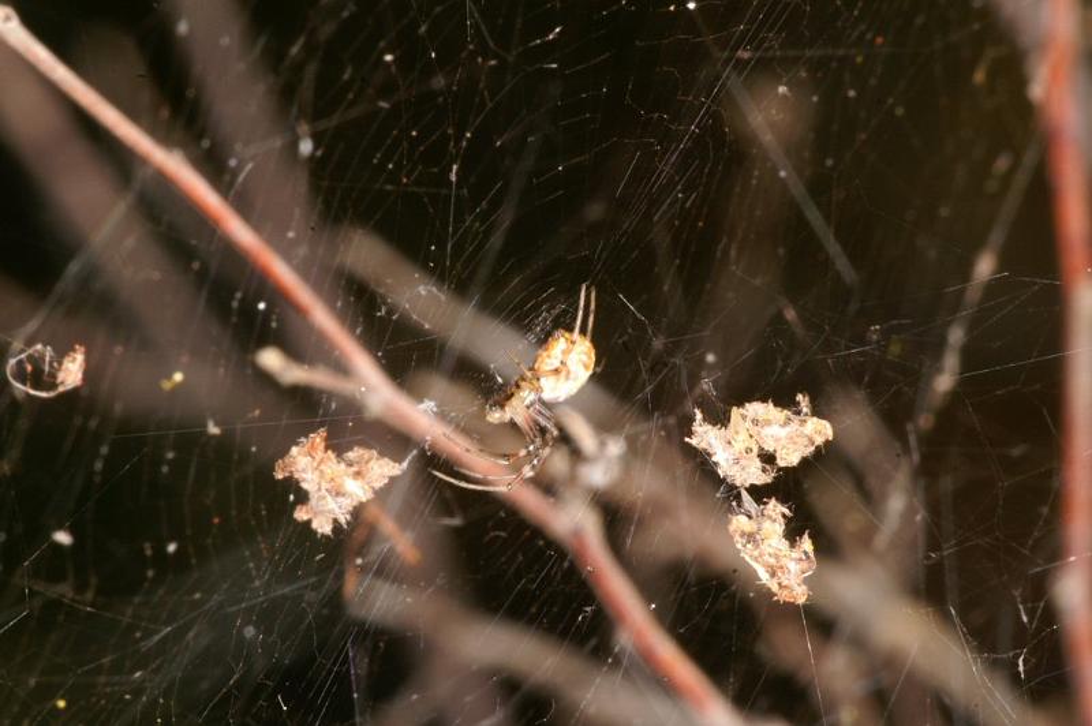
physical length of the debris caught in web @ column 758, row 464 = 0.012 meters
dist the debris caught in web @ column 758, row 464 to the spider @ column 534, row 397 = 0.014 meters
